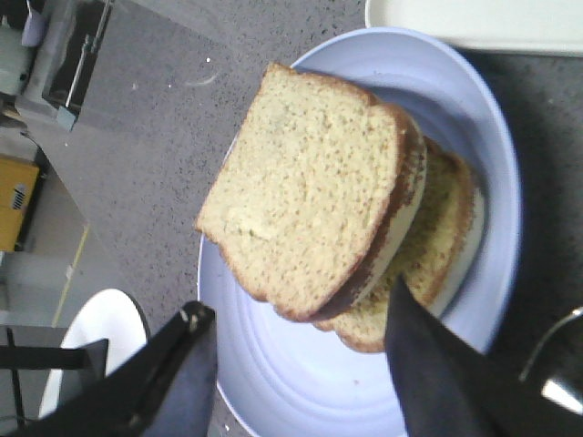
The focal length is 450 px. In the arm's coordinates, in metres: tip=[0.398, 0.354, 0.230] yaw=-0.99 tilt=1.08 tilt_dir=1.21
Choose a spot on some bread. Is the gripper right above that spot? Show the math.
Bread: at (308, 209)
Where the gripper would land: (497, 358)
Error right in the picture ≈ -0.044 m
Error up in the picture ≈ 0.064 m
Picture right, in the arm's axes = (cos(yaw), sin(yaw)) = (cos(-0.99), sin(-0.99)) = (0.549, -0.836)
Picture up, in the arm's axes = (-sin(yaw), cos(yaw)) = (0.836, 0.549)
Move = error right · picture right + error up · picture up = -0.044 · (0.549, -0.836) + 0.064 · (0.836, 0.549) = (0.029, 0.072) m
Target = tip + move = (0.398, 0.354) + (0.029, 0.072) = (0.427, 0.426) m
Distance to move = √(0.029² + 0.072²) = 0.078 m
Lined up (within 0.02 m)? 0.078 ≥ 0.02, so no
